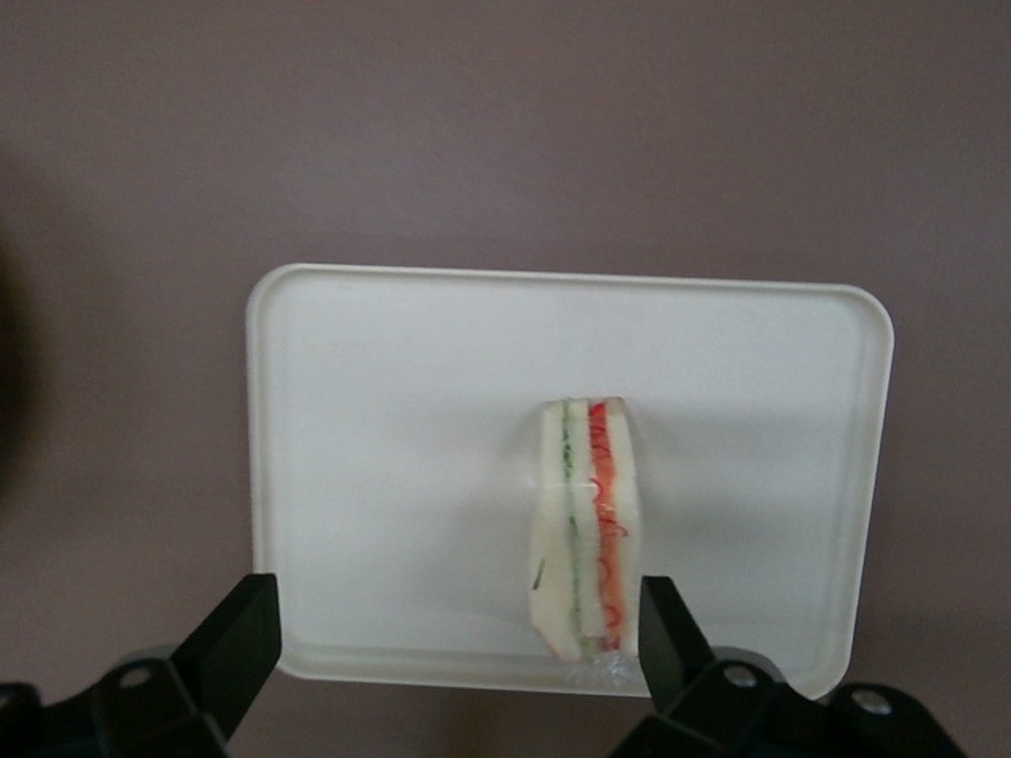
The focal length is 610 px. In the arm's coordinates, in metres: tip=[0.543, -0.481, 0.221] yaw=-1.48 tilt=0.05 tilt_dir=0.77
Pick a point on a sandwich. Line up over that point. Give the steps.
Sandwich: pixel (585, 531)
Going straight down, the gripper lands at: (499, 428)
Offset right in the image: about 0.047 m
Offset up in the image: about -0.044 m
Image right, in the arm's axes = (cos(yaw), sin(yaw)) = (cos(-1.48), sin(-1.48)) = (0.091, -0.996)
Image up, in the arm's axes = (-sin(yaw), cos(yaw)) = (0.996, 0.091)
Move = offset right * image right + offset up * image up = 0.047 * (0.091, -0.996) + (-0.044) * (0.996, 0.091) = (-0.040, -0.051) m
Target = tip + move = (0.543, -0.481) + (-0.040, -0.051) = (0.503, -0.532) m
Distance to move = sqrt((-0.040)^2 + (-0.051)^2) = 0.065 m
Lined up to begin with (within 0.02 m)? 0.065 >= 0.02, so no
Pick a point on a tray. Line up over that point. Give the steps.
Tray: pixel (394, 427)
Going straight down, the gripper lands at: (499, 428)
Offset right in the image: about -0.065 m
Offset up in the image: about 0.001 m
Image right, in the arm's axes = (cos(yaw), sin(yaw)) = (cos(-1.48), sin(-1.48)) = (0.091, -0.996)
Image up, in the arm's axes = (-sin(yaw), cos(yaw)) = (0.996, 0.091)
Move = offset right * image right + offset up * image up = -0.065 * (0.091, -0.996) + 0.001 * (0.996, 0.091) = (-0.005, 0.065) m
Target = tip + move = (0.543, -0.481) + (-0.005, 0.065) = (0.538, -0.416) m
Distance to move = sqrt((-0.005)^2 + 0.065^2) = 0.065 m
Lined up to begin with (within 0.02 m)? 0.065 >= 0.02, so no
